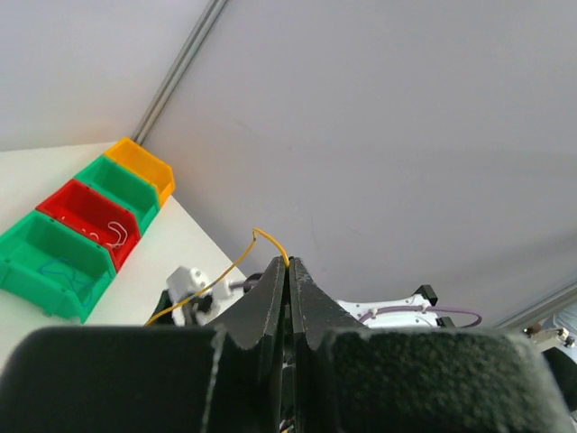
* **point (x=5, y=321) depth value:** 54.5 centimetres
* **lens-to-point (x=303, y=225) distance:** 94.3 centimetres
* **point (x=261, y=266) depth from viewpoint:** 102.3 centimetres
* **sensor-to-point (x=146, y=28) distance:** 77.7 centimetres
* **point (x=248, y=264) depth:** 103.4 centimetres
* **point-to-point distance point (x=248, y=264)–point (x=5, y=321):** 58.6 centimetres
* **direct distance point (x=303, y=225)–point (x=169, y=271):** 35.6 centimetres
